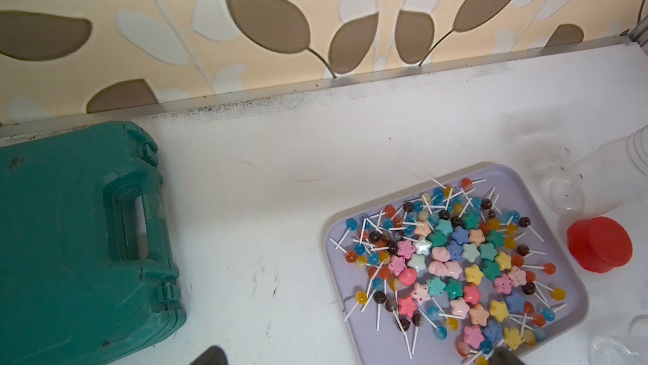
Q: If you push the red lid at column 599, row 243 sideways from its right side, as seen from the camera, does it move away from the gripper or toward the gripper?
A: Toward the gripper.
Q: If the green tool case at column 66, row 243 were slid straight up to the top edge of the photo, would it still be in the right half?
A: No.
Q: If the left and right halves of the photo were swapped, would the part of the green tool case at column 66, row 243 end up in the left half?
A: No.
